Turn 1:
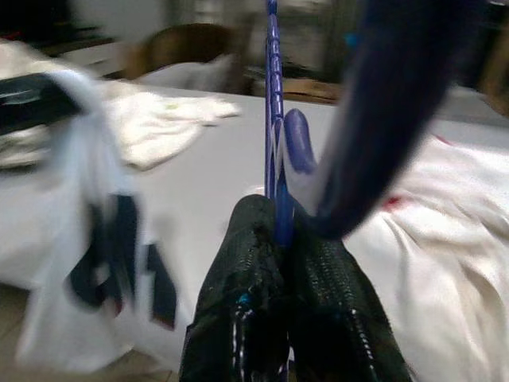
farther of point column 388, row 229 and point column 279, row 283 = Point column 388, row 229
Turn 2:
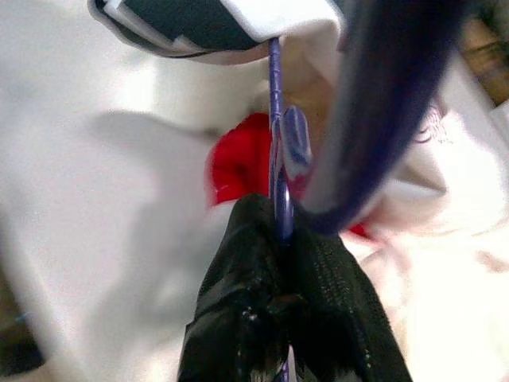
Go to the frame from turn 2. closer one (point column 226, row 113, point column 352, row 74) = Point column 352, row 74
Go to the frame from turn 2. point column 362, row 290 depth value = 2.4 inches
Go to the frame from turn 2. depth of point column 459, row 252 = 8.3 inches
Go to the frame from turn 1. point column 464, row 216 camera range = 12.2 inches
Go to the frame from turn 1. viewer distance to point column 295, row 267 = 2.6 inches
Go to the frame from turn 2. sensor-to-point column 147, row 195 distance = 7.7 inches
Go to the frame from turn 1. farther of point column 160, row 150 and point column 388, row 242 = Point column 160, row 150
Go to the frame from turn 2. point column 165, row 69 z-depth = 9.4 inches
